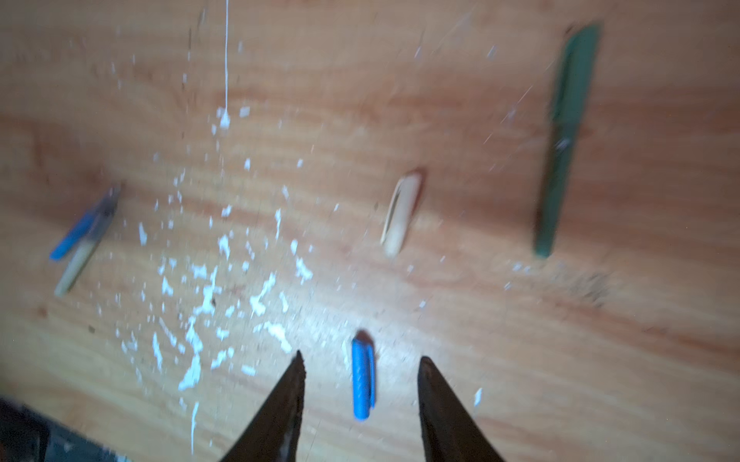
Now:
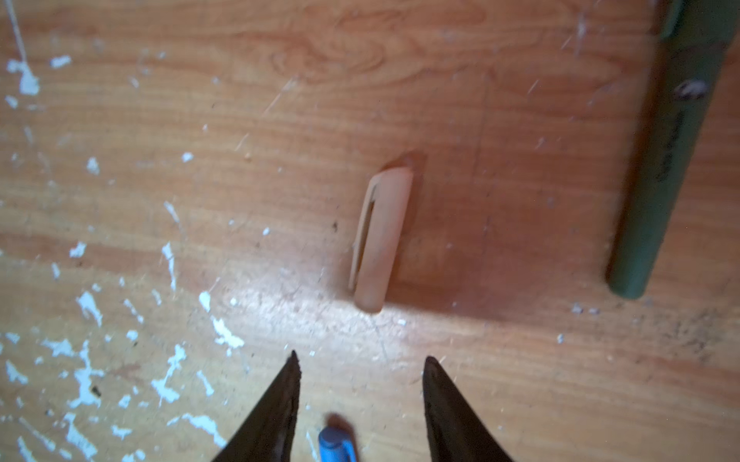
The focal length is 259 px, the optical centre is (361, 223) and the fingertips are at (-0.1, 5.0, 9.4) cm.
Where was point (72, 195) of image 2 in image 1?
[232, 179]
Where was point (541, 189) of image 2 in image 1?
[493, 193]
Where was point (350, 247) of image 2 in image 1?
[383, 219]
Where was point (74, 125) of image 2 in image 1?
[243, 142]
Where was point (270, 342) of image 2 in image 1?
[329, 275]
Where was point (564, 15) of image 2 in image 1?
[503, 105]
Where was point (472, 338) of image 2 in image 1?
[453, 282]
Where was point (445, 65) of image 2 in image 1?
[441, 126]
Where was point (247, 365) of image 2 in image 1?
[312, 291]
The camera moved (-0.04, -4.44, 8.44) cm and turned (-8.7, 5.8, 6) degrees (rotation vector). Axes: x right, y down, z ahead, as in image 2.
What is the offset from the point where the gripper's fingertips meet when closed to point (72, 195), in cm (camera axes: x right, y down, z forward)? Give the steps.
Same point in image 1: (232, 179)
Lens distortion: small
With the camera's turn undone = (232, 179) rotated by (8.7, -5.8, -6) degrees = (185, 150)
Shift in x = 185 − 72 = 113 px
Pixels from centre = 185 − 361 = -176 px
Depth = (focal length × move right − pixels from centre × move ahead) ÷ shift = (259 × (-0.04) − (-176) × 8.44) ÷ 113 = (-10.36 − (-1485.44)) ÷ 113 = 1475.08 ÷ 113 = 13.1 cm
Right of the camera = (x − centre x) × depth ÷ focal length = (72 − 361) × 13.1 ÷ 259 = -14.6 cm
Down from the camera = (y − centre y) × depth ÷ focal length = (195 − 223) × 13.1 ÷ 259 = -1.4 cm
From the fingertips = (right, down, depth) − fingertips = (-14.6, -1.4, 13.1) − (-0.1, 5.0, 9.4) = (-14.5, -6.4, 3.7) cm
Would closing now pinch that exact spot? no
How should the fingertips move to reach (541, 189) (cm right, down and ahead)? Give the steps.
Same point in image 1: (493, 193)
Lens distortion: small
With the camera's turn undone = (493, 193) rotated by (8.7, -5.8, -6) degrees = (459, 142)
Shift in x = 459 − 541 = -82 px
Pixels from centre = 459 − 361 = 98 px
Depth = (focal length × move right − pixels from centre × move ahead) ÷ shift = (259 × (-0.04) − 98 × 8.44) ÷ (-82) = (-10.36 − 827.12) ÷ (-82) = -837.48 ÷ (-82) = 10.2 cm
Right of the camera = (x − centre x) × depth ÷ focal length = (541 − 361) × 10.2 ÷ 259 = 7.1 cm
Down from the camera = (y − centre y) × depth ÷ focal length = (189 − 223) × 10.2 ÷ 259 = -1.3 cm
From the fingertips = (right, down, depth) − fingertips = (7.1, -1.3, 10.2) − (-0.1, 5.0, 9.4) = (7.2, -6.3, 0.8) cm
Would closing now pinch that exact spot? no
